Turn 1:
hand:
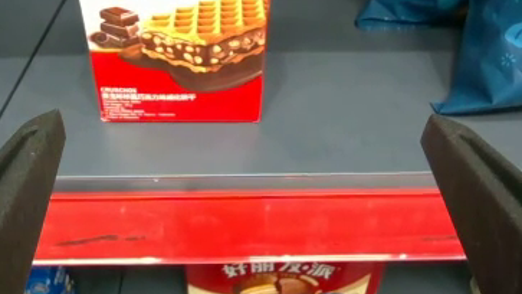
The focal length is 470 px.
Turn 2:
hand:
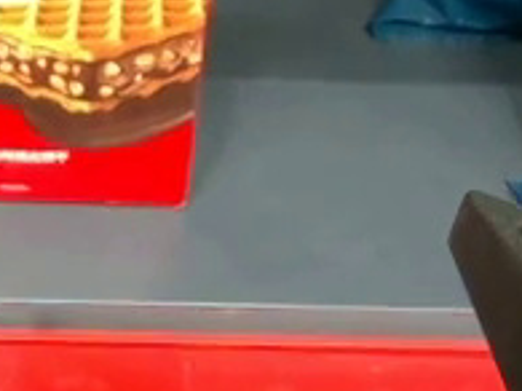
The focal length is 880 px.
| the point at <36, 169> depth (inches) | 11.6 |
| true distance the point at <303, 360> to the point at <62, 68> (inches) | 4.6 |
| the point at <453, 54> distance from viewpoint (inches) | 16.7 |
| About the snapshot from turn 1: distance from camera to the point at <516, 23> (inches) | 11.6 |
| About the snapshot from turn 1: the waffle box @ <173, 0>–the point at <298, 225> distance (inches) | 5.6 |
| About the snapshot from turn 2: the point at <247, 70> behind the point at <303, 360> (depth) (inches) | 5.0 |
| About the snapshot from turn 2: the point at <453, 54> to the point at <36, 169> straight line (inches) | 8.4 |
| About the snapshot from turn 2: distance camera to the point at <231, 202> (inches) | 12.3 |
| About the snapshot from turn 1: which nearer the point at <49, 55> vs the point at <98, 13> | point at <98, 13> |
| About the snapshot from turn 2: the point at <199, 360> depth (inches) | 10.2 |
